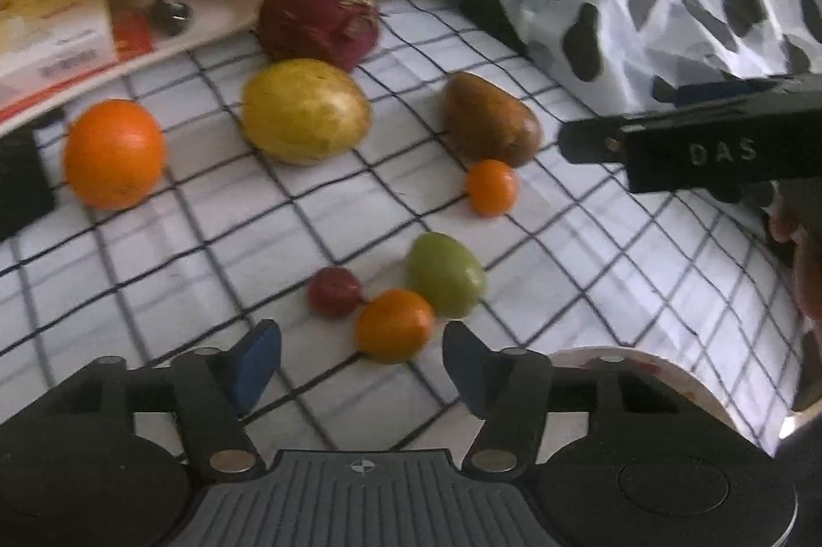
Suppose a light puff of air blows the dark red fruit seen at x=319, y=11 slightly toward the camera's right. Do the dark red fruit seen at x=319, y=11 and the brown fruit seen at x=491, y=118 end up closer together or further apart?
closer together
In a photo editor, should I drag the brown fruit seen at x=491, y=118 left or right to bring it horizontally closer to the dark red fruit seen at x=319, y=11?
left
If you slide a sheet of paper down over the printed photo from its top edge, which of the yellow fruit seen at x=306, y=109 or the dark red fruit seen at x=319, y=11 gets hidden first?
the dark red fruit
